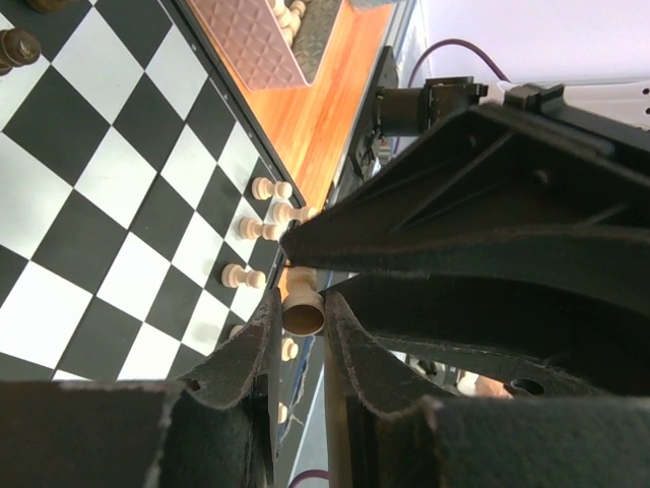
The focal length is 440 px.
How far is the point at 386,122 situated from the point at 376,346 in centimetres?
51.9

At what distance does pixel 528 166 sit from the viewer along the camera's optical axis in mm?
132

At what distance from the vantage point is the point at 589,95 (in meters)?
0.450

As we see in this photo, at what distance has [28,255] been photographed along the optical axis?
170mm

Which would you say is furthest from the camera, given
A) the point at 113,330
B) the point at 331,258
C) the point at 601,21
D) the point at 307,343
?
the point at 601,21

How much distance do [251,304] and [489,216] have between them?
0.766 ft

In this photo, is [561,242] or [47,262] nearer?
[561,242]

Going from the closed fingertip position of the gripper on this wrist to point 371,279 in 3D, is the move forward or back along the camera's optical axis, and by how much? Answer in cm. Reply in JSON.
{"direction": "forward", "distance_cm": 2.2}

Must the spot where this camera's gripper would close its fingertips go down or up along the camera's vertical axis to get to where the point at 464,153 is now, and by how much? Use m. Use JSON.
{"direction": "up", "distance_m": 0.049}

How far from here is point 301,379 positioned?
0.467m

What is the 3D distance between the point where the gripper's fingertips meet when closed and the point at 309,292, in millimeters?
3

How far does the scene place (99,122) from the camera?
19.4cm

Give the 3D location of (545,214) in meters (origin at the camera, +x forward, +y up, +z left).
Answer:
(0.121, 0.008, -0.060)

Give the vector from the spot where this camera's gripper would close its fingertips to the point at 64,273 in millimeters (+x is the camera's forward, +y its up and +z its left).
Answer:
(36, 6, 106)

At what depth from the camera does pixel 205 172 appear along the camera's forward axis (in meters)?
0.265

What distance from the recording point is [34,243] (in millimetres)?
172

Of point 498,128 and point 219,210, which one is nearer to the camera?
point 498,128

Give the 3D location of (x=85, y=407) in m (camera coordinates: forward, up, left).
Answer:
(0.032, -0.012, 0.018)

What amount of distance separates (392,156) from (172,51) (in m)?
0.453

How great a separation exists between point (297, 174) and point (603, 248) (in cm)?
33.8

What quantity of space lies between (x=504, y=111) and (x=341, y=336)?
91mm

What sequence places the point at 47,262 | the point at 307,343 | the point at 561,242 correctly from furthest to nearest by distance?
the point at 307,343, the point at 47,262, the point at 561,242

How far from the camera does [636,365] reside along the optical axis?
0.434 feet

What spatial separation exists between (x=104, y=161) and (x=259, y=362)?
0.157m

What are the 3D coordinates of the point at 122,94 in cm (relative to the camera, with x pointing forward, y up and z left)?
(20.4, 7.1, 9.6)

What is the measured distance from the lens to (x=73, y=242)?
18.8cm

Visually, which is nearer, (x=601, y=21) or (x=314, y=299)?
(x=314, y=299)
